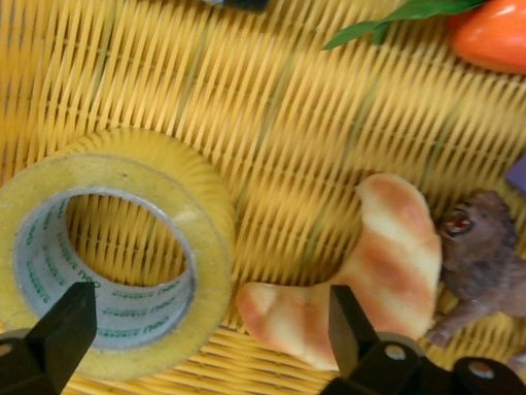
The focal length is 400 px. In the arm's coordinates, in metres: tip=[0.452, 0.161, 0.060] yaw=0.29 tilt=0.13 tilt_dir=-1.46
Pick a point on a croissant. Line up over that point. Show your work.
Croissant: at (391, 266)
Going straight down, the gripper lands at: (218, 281)
Gap right in the image ~ 0.083 m
Gap up in the image ~ -0.005 m (measured in the arm's xy plane; from this camera angle, the point appears above the landing spot)
Image right, in the arm's axes = (cos(yaw), sin(yaw)) = (cos(0.29), sin(0.29)) = (0.958, 0.286)
Image up, in the arm's axes = (-sin(yaw), cos(yaw)) = (-0.286, 0.958)
Move = gap right * image right + gap up * image up = 0.083 * (0.958, 0.286) + (-0.005) * (-0.286, 0.958) = (0.081, 0.019) m
Goal = tip + move = (0.452, 0.161) + (0.081, 0.019) = (0.533, 0.180) m
Length of the move = sqrt(0.081**2 + 0.019**2) = 0.083 m
Lined up before the move (within 0.02 m)? 0.083 >= 0.02, so no
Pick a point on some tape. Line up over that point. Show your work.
Tape: at (151, 327)
Going straight down, the gripper lands at: (218, 281)
Gap right in the image ~ -0.034 m
Gap up in the image ~ -0.033 m
Image right, in the arm's axes = (cos(yaw), sin(yaw)) = (cos(0.29), sin(0.29)) = (0.958, 0.286)
Image up, in the arm's axes = (-sin(yaw), cos(yaw)) = (-0.286, 0.958)
Move = gap right * image right + gap up * image up = -0.034 * (0.958, 0.286) + (-0.033) * (-0.286, 0.958) = (-0.023, -0.041) m
Goal = tip + move = (0.452, 0.161) + (-0.023, -0.041) = (0.429, 0.120) m
Length of the move = sqrt((-0.023)**2 + (-0.041)**2) = 0.047 m
Lined up before the move (within 0.02 m)? 0.047 >= 0.02, so no
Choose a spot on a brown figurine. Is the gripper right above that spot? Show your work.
Brown figurine: at (483, 270)
Going straight down, the gripper lands at: (218, 281)
Gap right in the image ~ 0.127 m
Gap up in the image ~ -0.007 m (measured in the arm's xy plane; from this camera angle, the point appears above the landing spot)
Image right, in the arm's axes = (cos(yaw), sin(yaw)) = (cos(0.29), sin(0.29)) = (0.958, 0.286)
Image up, in the arm's axes = (-sin(yaw), cos(yaw)) = (-0.286, 0.958)
Move = gap right * image right + gap up * image up = 0.127 * (0.958, 0.286) + (-0.007) * (-0.286, 0.958) = (0.124, 0.030) m
Goal = tip + move = (0.452, 0.161) + (0.124, 0.030) = (0.576, 0.191) m
Length of the move = sqrt(0.124**2 + 0.030**2) = 0.128 m
Lined up (within 0.02 m)? 0.128 >= 0.02, so no
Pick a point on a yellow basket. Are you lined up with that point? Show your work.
Yellow basket: at (37, 52)
Going straight down, the gripper lands at: (218, 281)
Gap right in the image ~ -0.090 m
Gap up in the image ~ 0.098 m
Image right, in the arm's axes = (cos(yaw), sin(yaw)) = (cos(0.29), sin(0.29)) = (0.958, 0.286)
Image up, in the arm's axes = (-sin(yaw), cos(yaw)) = (-0.286, 0.958)
Move = gap right * image right + gap up * image up = -0.090 * (0.958, 0.286) + 0.098 * (-0.286, 0.958) = (-0.114, 0.068) m
Goal = tip + move = (0.452, 0.161) + (-0.114, 0.068) = (0.338, 0.229) m
Length of the move = sqrt((-0.114)**2 + 0.068**2) = 0.133 m
Lined up (within 0.02 m)? 0.133 >= 0.02, so no
